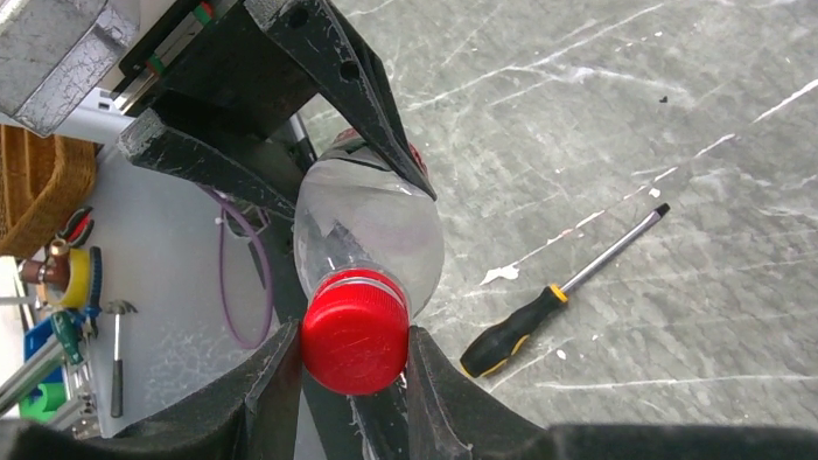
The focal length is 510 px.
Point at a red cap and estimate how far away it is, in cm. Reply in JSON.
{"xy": [356, 321], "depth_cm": 13.5}
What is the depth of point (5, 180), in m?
0.901
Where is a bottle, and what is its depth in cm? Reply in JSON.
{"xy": [366, 222], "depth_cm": 20.8}
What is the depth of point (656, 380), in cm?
36.5
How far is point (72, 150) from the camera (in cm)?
81.2
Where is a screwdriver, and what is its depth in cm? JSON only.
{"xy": [487, 355], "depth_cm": 40.8}
